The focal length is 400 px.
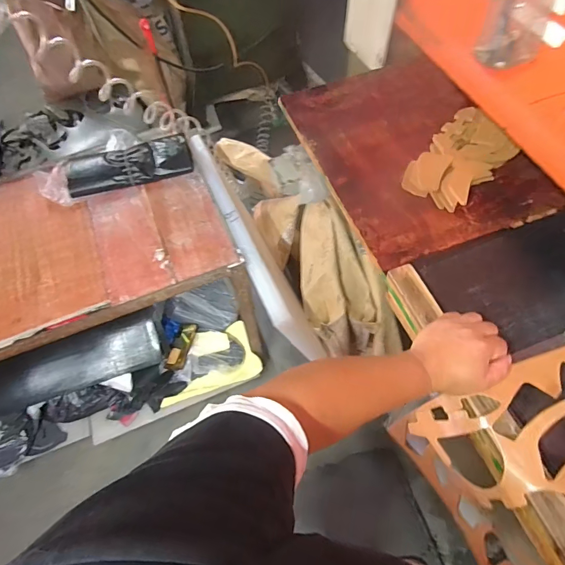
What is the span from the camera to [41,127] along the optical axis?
1.724 meters

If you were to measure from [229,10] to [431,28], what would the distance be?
116.1cm

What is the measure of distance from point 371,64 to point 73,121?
1448 mm

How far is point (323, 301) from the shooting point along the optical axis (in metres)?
1.029

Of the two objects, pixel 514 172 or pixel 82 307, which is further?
pixel 82 307

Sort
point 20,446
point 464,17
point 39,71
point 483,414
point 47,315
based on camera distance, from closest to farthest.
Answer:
point 483,414
point 464,17
point 47,315
point 20,446
point 39,71

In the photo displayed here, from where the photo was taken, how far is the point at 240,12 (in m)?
1.559

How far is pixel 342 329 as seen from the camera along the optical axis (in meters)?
1.035

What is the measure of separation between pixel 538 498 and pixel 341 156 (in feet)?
1.753

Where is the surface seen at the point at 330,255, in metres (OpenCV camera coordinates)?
(0.123, -0.070, 1.032)

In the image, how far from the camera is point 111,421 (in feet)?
4.075

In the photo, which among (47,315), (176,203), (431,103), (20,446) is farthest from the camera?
(20,446)

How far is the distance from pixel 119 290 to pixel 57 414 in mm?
637

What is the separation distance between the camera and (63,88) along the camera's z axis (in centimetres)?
175.4

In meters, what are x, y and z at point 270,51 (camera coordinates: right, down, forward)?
(-0.061, -1.125, 1.919)

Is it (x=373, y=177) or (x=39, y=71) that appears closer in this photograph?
(x=373, y=177)

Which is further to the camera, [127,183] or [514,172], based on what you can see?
[127,183]

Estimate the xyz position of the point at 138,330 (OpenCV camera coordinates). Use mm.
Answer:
(-459, 154, 1245)

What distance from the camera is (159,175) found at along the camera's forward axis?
974 mm

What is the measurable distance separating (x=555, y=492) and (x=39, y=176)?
1.130m

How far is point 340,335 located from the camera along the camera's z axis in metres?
1.042

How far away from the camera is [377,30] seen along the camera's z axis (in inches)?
31.52

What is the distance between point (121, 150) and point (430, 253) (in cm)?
82.8
